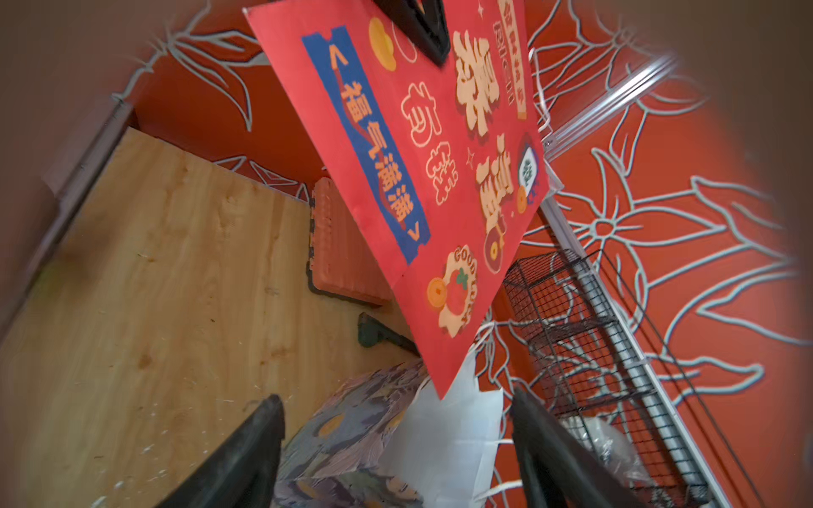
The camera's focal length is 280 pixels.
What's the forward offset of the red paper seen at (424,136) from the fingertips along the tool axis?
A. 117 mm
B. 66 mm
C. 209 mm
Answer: A
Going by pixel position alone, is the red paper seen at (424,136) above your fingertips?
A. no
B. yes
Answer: B
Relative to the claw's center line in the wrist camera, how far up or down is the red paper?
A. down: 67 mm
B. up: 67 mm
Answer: B
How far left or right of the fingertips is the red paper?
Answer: right: 14 mm
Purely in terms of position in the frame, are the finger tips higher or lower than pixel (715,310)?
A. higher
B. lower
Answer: B
